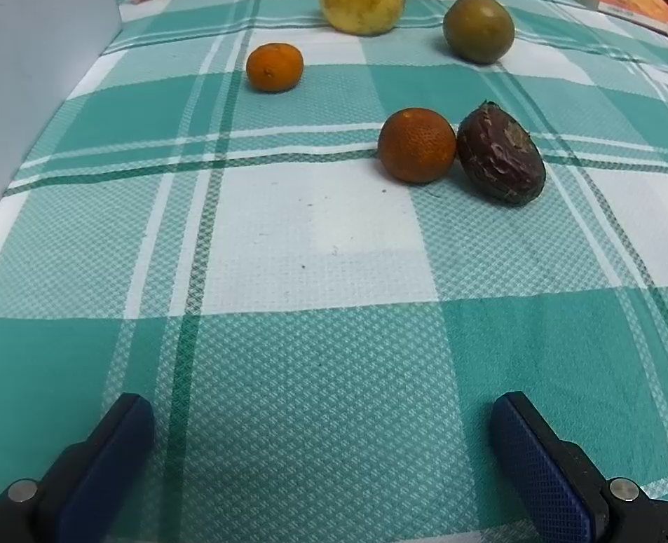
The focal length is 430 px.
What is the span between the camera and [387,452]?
104mm

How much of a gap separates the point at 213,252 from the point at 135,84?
167 mm

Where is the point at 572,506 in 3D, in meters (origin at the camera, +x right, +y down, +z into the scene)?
(0.046, 0.045, 0.065)

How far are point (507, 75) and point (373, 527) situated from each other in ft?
0.86

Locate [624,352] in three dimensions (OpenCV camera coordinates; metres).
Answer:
(0.098, 0.026, 0.120)

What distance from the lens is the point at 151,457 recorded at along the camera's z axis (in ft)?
0.33

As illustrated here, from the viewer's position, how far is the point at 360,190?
16.8 cm

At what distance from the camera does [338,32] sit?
0.28 meters

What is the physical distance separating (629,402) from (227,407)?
123mm

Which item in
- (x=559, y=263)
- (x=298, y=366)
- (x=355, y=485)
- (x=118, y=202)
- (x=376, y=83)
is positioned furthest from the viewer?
(x=376, y=83)

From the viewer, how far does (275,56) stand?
0.683 ft

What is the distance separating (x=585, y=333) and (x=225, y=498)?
4.73 inches

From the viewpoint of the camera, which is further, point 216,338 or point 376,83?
point 376,83

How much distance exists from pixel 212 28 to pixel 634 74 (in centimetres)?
35.7

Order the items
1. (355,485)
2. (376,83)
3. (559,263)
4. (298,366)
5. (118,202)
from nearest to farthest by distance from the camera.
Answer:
(355,485) → (298,366) → (559,263) → (118,202) → (376,83)

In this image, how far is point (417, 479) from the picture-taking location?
99 millimetres

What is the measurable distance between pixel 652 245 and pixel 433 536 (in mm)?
151

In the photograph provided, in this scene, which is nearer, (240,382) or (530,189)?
(240,382)

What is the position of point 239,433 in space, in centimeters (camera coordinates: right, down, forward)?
(-2.5, 4.3, 10.7)

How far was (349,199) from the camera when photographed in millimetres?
164

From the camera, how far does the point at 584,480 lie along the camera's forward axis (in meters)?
0.07

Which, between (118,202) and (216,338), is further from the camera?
(118,202)

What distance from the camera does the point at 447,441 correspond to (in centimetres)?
10.6
